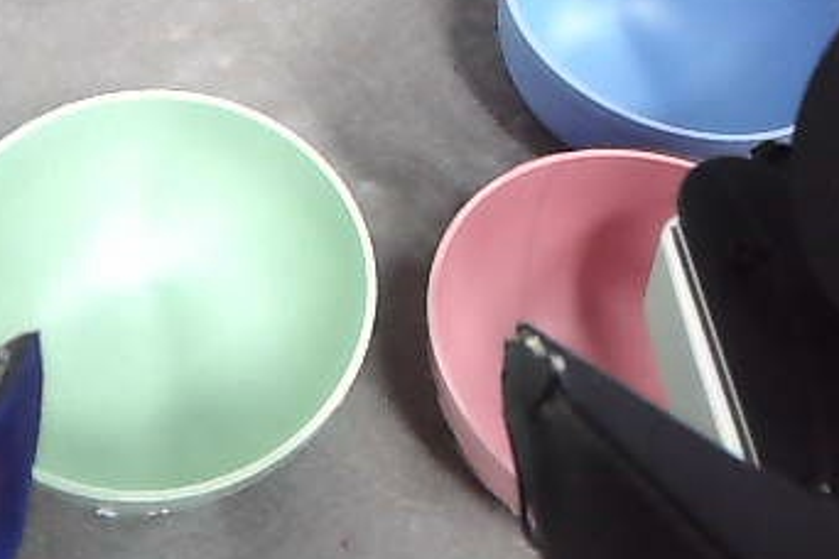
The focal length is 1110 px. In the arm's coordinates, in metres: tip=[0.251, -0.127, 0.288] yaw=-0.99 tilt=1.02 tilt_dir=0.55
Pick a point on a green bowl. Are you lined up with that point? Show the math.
Green bowl: pixel (148, 290)
Spot straight below the gripper: below the picture
Error right in the picture ≈ -0.041 m
Error up in the picture ≈ 0.161 m
Picture right, in the arm's axes = (cos(yaw), sin(yaw)) = (cos(-0.99), sin(-0.99)) = (0.549, -0.836)
Picture up, in the arm's axes = (-sin(yaw), cos(yaw)) = (0.836, 0.549)
Move = error right × picture right + error up × picture up = -0.041 × (0.549, -0.836) + 0.161 × (0.836, 0.549) = (0.112, 0.123) m
Goal = tip + move = (0.251, -0.127) + (0.112, 0.123) = (0.363, -0.004) m
Distance to move = √(0.112² + 0.123²) = 0.166 m
Lined up (within 0.02 m)? 0.166 ≥ 0.02, so no
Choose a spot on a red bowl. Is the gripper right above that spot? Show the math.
Red bowl: pixel (553, 290)
Spot straight below the gripper: below the picture
Error right in the picture ≈ 0.121 m
Error up in the picture ≈ 0.167 m
Picture right, in the arm's axes = (cos(yaw), sin(yaw)) = (cos(-0.99), sin(-0.99)) = (0.549, -0.836)
Picture up, in the arm's axes = (-sin(yaw), cos(yaw)) = (0.836, 0.549)
Move = error right × picture right + error up × picture up = 0.121 × (0.549, -0.836) + 0.167 × (0.836, 0.549) = (0.206, -0.009) m
Goal = tip + move = (0.251, -0.127) + (0.206, -0.009) = (0.457, -0.136) m
Distance to move = √(0.206² + (-0.009)²) = 0.206 m
Lined up (within 0.02 m)? 0.206 ≥ 0.02, so no
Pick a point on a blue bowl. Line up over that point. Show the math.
Blue bowl: pixel (675, 3)
Spot straight below the gripper: below the picture
Error right in the picture ≈ 0.199 m
Error up in the picture ≈ 0.313 m
Picture right, in the arm's axes = (cos(yaw), sin(yaw)) = (cos(-0.99), sin(-0.99)) = (0.549, -0.836)
Picture up, in the arm's axes = (-sin(yaw), cos(yaw)) = (0.836, 0.549)
Move = error right × picture right + error up × picture up = 0.199 × (0.549, -0.836) + 0.313 × (0.836, 0.549) = (0.371, 0.005) m
Goal = tip + move = (0.251, -0.127) + (0.371, 0.005) = (0.622, -0.122) m
Distance to move = √(0.371² + 0.005²) = 0.371 m
Lined up already (within 0.02 m)? 0.371 ≥ 0.02, so no
